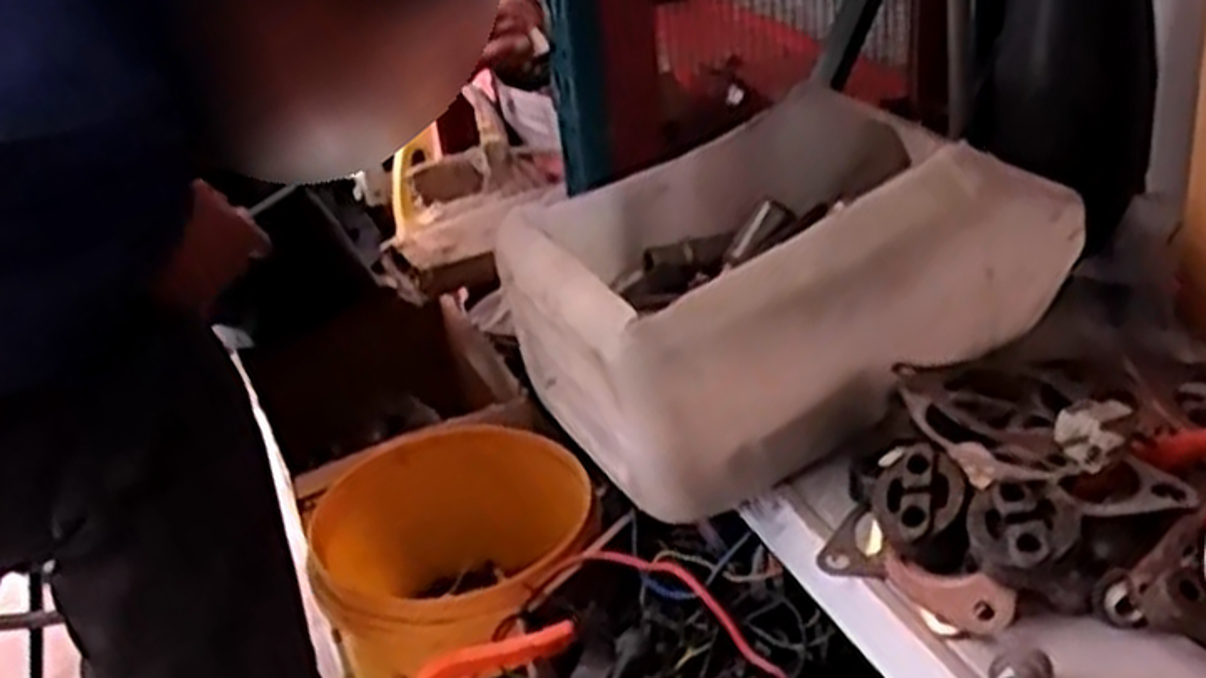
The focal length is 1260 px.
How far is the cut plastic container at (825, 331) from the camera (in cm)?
83.7
